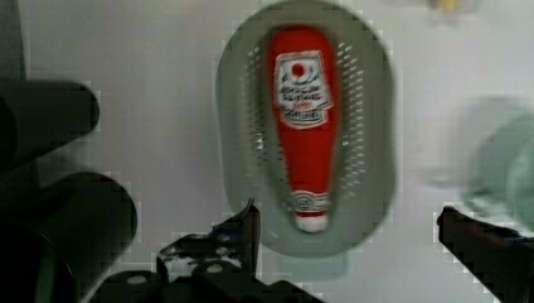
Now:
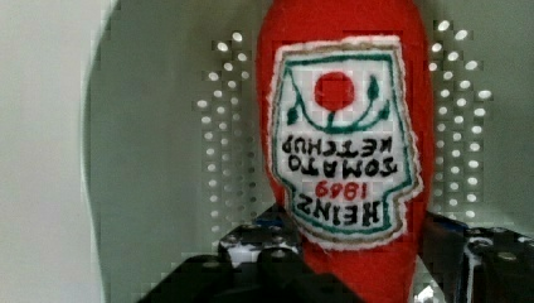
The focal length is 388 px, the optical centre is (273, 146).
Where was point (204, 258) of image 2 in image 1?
on the gripper
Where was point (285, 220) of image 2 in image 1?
on the gripper
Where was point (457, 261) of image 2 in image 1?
on the gripper
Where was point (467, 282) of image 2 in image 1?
on the gripper
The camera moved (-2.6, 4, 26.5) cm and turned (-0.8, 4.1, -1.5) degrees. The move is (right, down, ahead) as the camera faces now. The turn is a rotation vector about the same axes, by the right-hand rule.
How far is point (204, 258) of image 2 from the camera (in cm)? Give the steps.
Match in image 1: it moves with the camera, so can't triangulate
Depth by eye: about 10.5 cm
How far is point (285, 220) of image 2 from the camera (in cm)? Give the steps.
Match in image 1: it moves with the camera, so can't triangulate
Depth by eye: about 13.7 cm
